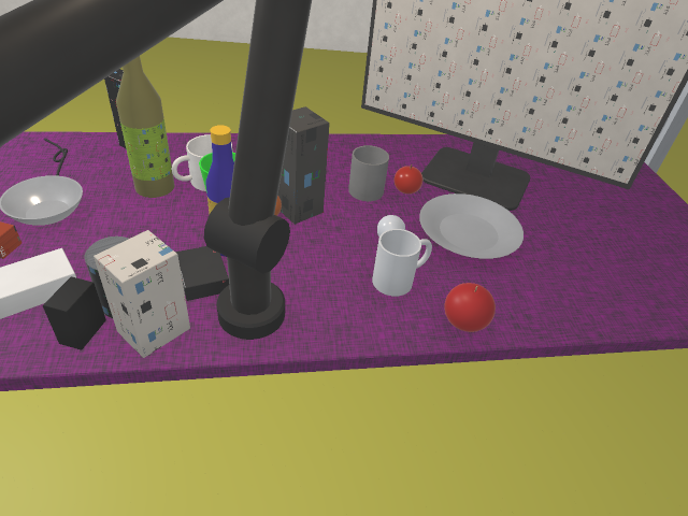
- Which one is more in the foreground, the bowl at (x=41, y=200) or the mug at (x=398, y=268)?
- the mug
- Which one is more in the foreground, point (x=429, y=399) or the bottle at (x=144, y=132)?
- the bottle at (x=144, y=132)
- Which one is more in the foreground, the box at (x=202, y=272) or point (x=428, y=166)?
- the box at (x=202, y=272)
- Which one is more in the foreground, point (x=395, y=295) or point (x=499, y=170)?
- point (x=395, y=295)
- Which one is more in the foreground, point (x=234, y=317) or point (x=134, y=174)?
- point (x=234, y=317)
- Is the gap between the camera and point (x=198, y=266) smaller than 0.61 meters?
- nope
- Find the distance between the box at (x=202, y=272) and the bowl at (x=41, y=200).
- 0.39 meters
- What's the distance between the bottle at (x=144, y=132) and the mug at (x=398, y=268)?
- 0.52 meters
